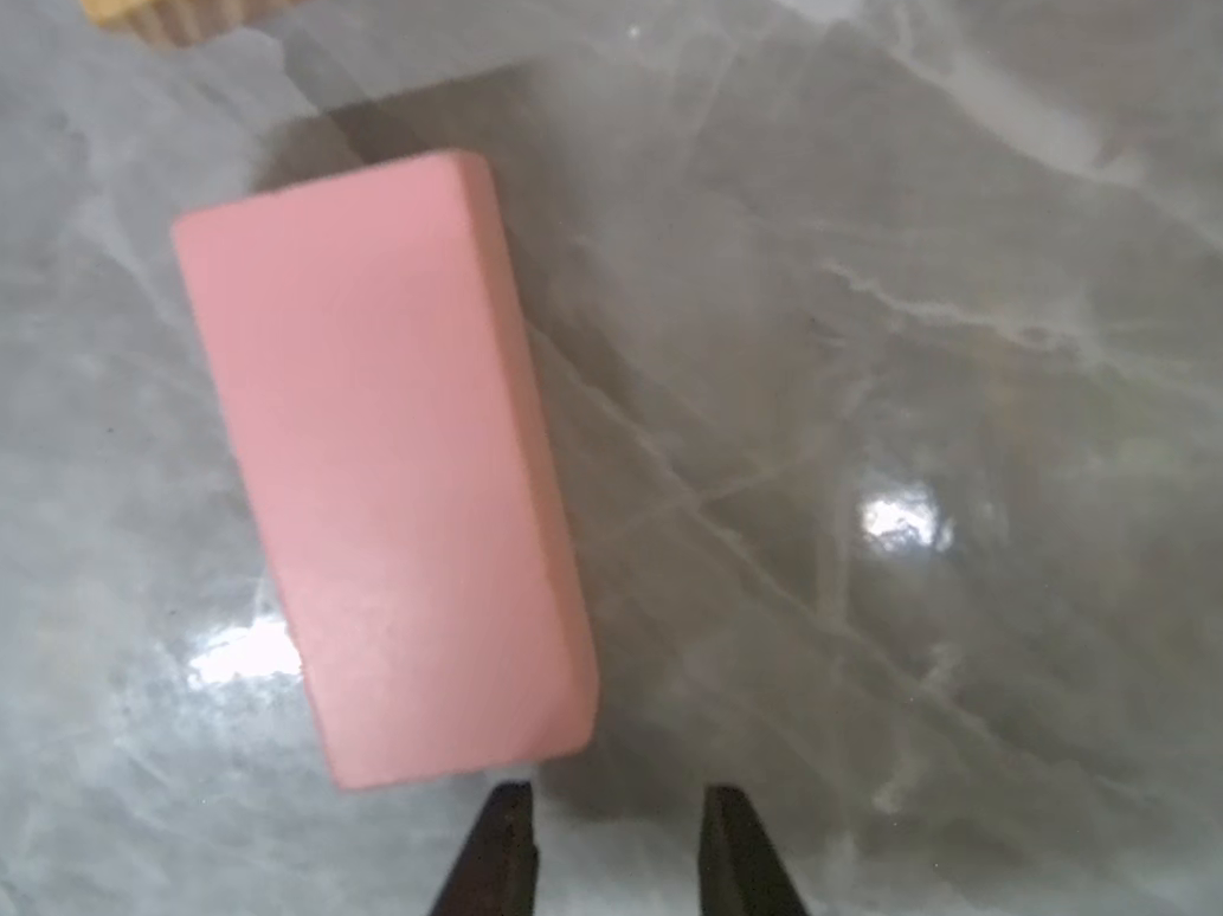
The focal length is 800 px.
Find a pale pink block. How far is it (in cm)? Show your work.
Pixel: (353, 283)
Opposite edges: (326, 180), (470, 770)
Size in pixels = √((470 − 326)² + (770 − 180)²) = 607 px
Actual size ≈ 5.8 cm
Depth = focal length × actual size / size in pixels = 800 × 5.8 / 607 = 7.6 cm
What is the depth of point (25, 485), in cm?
9.8
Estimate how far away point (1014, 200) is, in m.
0.09
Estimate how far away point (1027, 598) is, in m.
0.10
